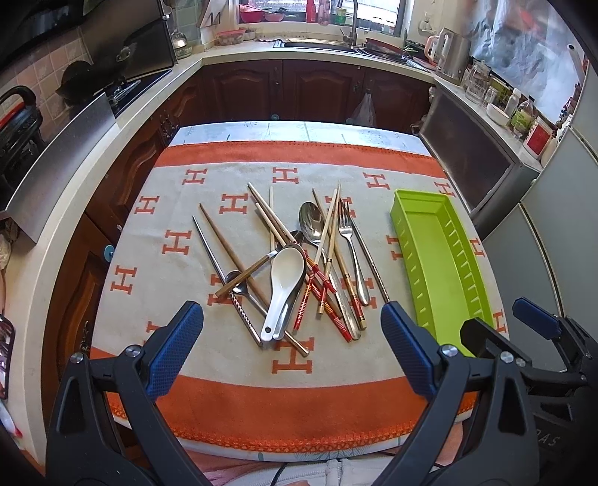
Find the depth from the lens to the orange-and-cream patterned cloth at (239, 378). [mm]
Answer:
223 millimetres
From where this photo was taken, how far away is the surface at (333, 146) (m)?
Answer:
0.47 metres
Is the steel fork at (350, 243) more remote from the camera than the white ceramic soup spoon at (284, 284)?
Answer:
Yes
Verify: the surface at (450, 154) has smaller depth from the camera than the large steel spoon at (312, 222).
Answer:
No
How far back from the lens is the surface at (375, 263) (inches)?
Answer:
12 inches
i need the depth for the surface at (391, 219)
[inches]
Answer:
14 inches
